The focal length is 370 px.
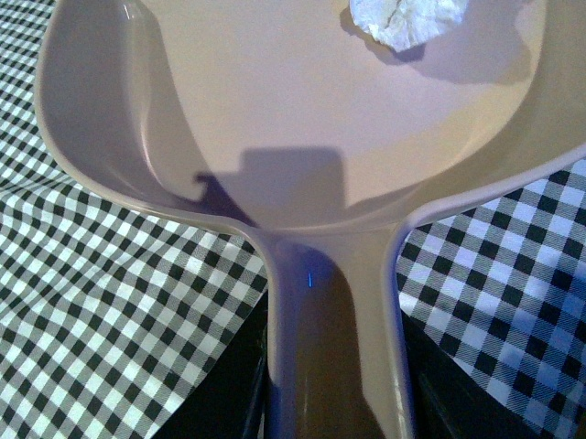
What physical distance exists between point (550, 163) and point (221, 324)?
20.9 cm

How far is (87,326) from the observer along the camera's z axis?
0.267 metres

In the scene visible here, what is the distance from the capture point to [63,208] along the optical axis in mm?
313

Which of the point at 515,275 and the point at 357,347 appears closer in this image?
the point at 357,347

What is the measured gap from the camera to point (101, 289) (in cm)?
27.0

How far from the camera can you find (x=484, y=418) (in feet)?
0.199

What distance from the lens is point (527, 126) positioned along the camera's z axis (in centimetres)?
14.1

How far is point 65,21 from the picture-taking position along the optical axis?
159mm

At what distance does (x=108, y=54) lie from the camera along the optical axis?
0.177m

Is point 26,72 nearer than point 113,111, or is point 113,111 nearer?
point 113,111

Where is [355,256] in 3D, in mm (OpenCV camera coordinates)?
(15, 8, 88)

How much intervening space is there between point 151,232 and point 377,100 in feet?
0.672

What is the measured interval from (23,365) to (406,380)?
302 mm

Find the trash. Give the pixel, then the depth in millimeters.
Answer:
(408, 18), 156 millimeters

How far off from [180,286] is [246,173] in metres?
0.132

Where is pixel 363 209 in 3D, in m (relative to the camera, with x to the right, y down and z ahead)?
(0.028, -0.006, 0.147)

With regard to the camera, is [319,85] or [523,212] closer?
[319,85]

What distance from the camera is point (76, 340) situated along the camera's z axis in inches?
10.42
